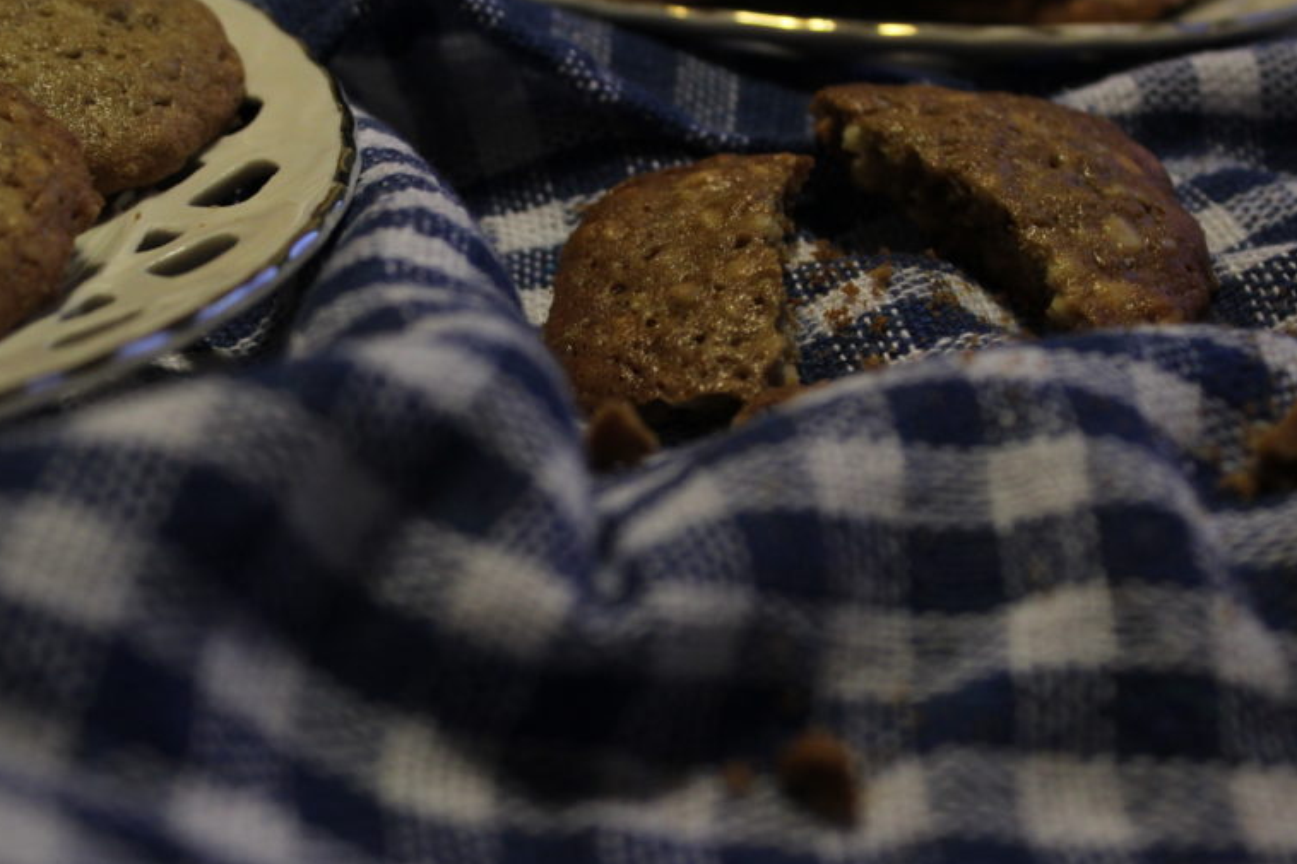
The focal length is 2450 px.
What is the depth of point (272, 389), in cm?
27.0
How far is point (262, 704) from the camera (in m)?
0.264
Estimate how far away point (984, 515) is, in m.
0.286
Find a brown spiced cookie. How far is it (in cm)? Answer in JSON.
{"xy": [1027, 201], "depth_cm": 35.2}
